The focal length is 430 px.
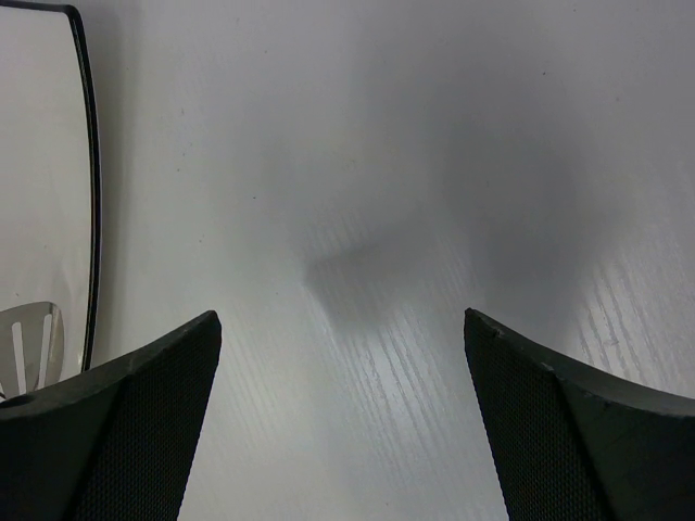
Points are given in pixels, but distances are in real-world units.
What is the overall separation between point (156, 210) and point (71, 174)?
0.049 metres

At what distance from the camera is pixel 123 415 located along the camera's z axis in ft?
0.284

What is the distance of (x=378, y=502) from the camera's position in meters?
0.188

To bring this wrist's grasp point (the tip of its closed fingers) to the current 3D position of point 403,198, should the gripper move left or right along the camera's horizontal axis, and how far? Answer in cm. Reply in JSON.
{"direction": "right", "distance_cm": 2.4}

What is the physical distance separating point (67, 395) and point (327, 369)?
118 millimetres

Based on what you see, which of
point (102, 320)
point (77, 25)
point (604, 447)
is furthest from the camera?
point (102, 320)

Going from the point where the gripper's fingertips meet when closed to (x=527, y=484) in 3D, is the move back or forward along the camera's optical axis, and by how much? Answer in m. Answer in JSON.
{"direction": "back", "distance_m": 0.051}

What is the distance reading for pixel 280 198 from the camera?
7.09 inches

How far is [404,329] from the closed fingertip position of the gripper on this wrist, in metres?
0.034

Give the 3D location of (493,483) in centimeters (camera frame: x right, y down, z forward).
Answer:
(5.9, 8.9, 16.8)

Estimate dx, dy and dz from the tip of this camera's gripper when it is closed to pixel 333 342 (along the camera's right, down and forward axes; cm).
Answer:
(-0.3, 1.4, 3.4)

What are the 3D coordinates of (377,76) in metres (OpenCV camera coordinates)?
(0.012, -0.069, 0.158)

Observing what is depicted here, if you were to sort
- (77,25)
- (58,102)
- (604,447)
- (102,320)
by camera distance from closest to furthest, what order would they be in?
(604,447) → (77,25) → (58,102) → (102,320)

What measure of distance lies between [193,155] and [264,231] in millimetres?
49

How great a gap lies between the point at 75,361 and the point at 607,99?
27.0 cm

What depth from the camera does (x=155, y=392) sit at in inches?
3.97

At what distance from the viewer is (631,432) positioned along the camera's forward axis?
61 mm

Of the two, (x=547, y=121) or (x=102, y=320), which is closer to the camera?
(x=547, y=121)

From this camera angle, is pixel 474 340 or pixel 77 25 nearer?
pixel 474 340

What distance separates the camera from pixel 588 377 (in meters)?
0.086

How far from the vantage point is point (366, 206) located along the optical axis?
16.8 cm

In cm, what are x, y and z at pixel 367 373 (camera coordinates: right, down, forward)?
(0.9, 4.8, 18.0)

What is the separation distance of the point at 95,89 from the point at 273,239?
120mm

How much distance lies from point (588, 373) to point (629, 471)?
0.030m

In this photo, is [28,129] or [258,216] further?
[28,129]

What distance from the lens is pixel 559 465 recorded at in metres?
0.082

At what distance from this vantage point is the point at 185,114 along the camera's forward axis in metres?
0.190
